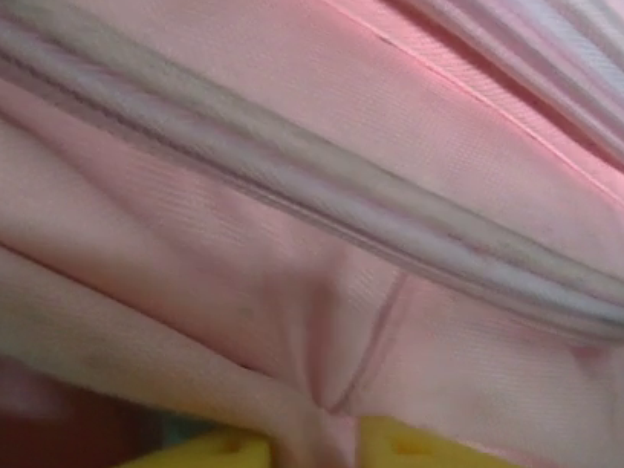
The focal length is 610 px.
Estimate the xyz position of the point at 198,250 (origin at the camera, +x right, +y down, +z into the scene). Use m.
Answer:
(-0.017, 0.002, 0.089)

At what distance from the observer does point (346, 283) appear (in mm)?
103

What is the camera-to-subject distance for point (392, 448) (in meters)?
0.079

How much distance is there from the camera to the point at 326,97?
0.111 meters

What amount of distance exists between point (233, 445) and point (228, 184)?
37mm

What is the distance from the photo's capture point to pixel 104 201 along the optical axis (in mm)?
82

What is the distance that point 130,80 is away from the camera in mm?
81

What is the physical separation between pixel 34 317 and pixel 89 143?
0.024 meters

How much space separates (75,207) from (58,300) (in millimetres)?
12

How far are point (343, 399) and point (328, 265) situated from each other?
0.022 meters

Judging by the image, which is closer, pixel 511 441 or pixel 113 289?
pixel 113 289

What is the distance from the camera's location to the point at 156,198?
0.086 m

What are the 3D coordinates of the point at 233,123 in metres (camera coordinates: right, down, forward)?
(-0.012, -0.016, 0.089)

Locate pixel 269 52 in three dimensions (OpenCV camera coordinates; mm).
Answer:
(-7, -32, 106)

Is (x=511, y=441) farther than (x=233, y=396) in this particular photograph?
Yes

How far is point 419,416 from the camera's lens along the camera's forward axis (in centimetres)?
10.8

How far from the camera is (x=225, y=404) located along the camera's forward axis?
0.268ft

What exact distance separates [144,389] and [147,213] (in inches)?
0.95

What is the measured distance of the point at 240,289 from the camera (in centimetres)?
9.2

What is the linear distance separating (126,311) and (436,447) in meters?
0.045
